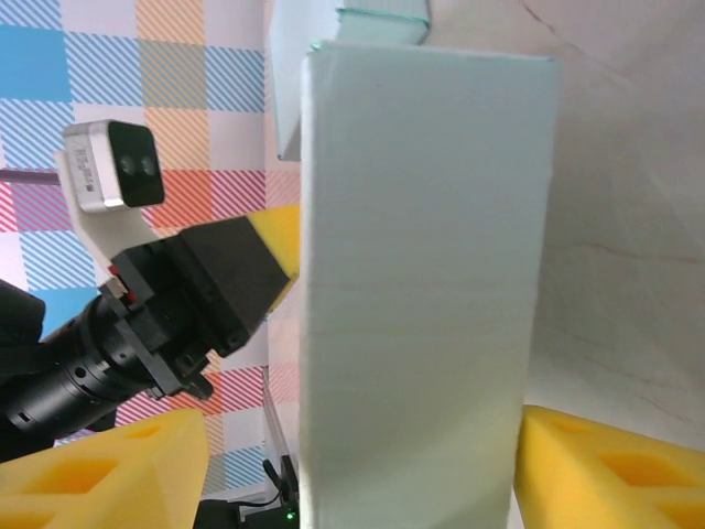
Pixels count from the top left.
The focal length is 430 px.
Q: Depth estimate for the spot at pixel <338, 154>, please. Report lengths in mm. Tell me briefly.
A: 67 mm from the camera.
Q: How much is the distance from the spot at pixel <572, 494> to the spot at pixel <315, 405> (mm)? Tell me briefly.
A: 43 mm
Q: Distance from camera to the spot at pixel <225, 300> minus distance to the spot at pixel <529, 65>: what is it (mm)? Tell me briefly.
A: 132 mm more distance.
